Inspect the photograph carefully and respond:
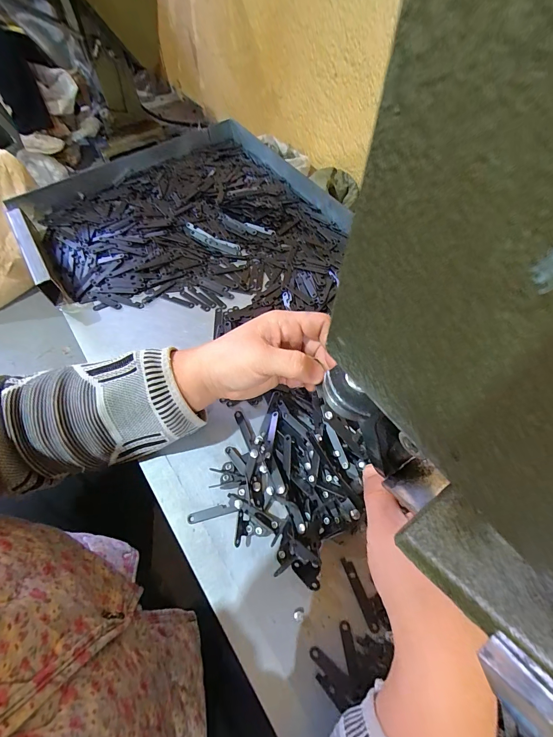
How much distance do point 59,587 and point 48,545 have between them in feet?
0.141

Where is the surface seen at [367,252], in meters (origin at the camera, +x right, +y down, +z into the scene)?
(0.018, -0.023, 0.064)

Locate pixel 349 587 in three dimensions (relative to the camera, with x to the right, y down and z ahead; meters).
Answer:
(0.061, 0.183, 0.268)

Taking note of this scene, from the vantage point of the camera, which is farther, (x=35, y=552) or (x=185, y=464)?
(x=185, y=464)

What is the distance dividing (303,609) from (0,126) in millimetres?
2703

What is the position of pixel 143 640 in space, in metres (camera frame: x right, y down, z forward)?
(-0.112, 0.228, 0.270)

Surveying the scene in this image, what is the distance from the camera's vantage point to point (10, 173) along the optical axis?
3.957 ft

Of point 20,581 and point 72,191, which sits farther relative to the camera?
point 72,191

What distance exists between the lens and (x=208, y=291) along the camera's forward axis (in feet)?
1.406

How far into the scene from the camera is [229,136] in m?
0.582

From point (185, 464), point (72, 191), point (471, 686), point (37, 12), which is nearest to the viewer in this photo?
point (471, 686)

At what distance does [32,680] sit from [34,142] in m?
2.427

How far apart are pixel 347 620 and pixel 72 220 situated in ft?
2.015

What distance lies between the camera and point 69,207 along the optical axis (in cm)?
50.5

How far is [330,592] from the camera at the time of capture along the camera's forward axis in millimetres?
266

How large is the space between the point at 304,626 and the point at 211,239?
0.465 meters

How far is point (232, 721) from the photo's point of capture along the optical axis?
34.5 cm

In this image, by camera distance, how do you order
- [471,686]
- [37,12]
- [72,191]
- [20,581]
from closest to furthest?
1. [471,686]
2. [20,581]
3. [72,191]
4. [37,12]

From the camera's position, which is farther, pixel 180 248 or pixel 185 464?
pixel 180 248

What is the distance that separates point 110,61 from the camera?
165.3 centimetres

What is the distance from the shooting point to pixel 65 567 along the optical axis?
25.4cm

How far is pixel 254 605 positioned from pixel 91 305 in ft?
1.272

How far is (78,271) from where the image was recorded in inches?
17.71
